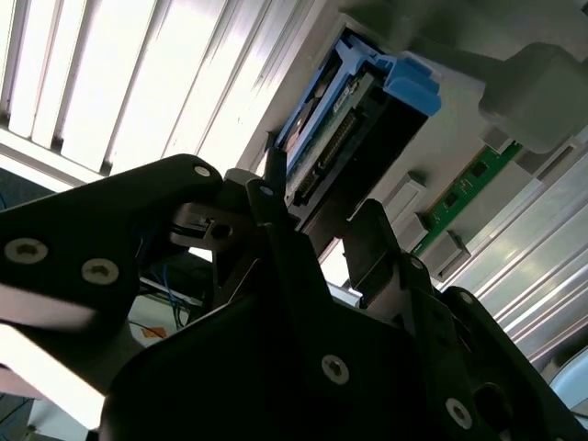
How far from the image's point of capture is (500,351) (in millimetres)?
100

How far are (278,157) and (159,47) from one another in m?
0.16

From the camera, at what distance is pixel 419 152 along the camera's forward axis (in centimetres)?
27.5

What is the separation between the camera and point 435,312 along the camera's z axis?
0.09 metres

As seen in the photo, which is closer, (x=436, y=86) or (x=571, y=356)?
(x=436, y=86)

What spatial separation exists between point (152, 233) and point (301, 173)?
0.06 m

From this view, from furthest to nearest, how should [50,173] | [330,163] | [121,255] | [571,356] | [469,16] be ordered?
[571,356] → [50,173] → [469,16] → [330,163] → [121,255]

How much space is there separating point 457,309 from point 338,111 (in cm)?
7.9

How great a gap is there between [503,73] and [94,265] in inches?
5.54

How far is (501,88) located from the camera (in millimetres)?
126

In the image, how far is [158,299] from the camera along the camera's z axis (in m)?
1.30

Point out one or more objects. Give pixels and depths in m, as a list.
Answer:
- disk (335, 148): 0.122 m

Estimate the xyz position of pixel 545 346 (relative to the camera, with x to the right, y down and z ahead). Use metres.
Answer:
(0.276, 0.141, 0.394)

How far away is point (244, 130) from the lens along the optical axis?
277 millimetres

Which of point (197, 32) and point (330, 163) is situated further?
point (197, 32)

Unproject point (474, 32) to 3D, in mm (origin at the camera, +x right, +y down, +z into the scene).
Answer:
(118, -121, 234)

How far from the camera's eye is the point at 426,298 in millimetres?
98

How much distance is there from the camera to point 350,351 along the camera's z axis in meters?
0.07
